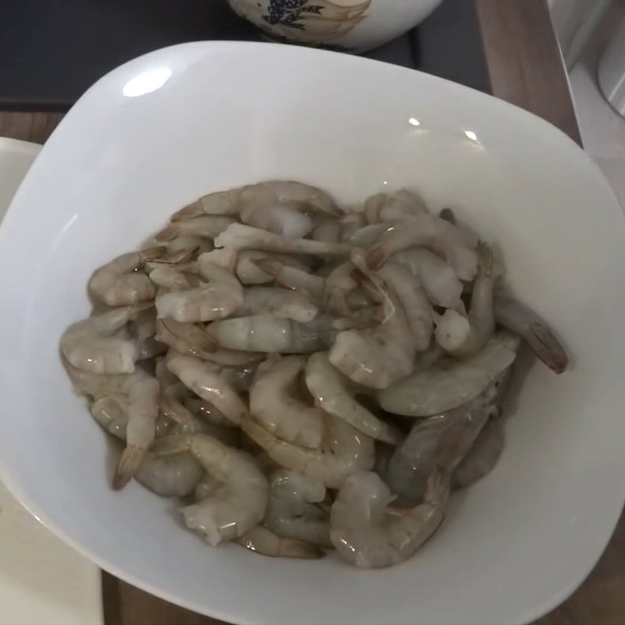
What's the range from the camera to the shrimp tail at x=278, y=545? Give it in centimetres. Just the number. 41.3
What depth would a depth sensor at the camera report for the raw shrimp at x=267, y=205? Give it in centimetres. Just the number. 48.1
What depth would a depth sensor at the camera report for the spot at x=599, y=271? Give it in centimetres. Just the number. 43.6
